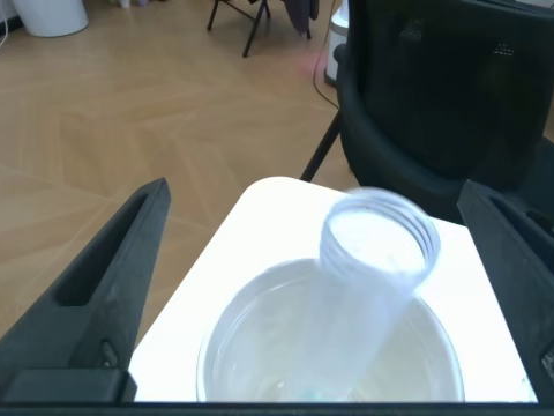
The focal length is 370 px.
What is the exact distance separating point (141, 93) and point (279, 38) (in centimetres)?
87.1

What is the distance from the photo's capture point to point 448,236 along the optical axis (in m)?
0.25

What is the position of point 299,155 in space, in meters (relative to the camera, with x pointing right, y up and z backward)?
(0.086, 0.198, -1.404)

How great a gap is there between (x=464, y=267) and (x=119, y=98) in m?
1.75

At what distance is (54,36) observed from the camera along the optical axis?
2.15 m

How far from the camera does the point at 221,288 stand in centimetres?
22.3

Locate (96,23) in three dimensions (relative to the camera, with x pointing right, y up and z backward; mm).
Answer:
(-1105, 1129, -2286)

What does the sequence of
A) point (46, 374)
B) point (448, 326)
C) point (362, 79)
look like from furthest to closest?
point (362, 79), point (448, 326), point (46, 374)

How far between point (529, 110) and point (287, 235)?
30.9cm

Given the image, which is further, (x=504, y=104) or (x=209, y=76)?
(x=209, y=76)

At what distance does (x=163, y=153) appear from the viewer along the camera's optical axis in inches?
55.88

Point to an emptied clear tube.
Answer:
(372,288)

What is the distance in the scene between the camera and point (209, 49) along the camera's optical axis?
6.654ft

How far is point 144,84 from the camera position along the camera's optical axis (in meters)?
1.77

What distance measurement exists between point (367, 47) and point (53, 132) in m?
1.37

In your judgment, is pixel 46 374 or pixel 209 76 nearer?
pixel 46 374

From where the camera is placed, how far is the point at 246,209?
26.6 centimetres

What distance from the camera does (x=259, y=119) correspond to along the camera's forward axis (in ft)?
5.14
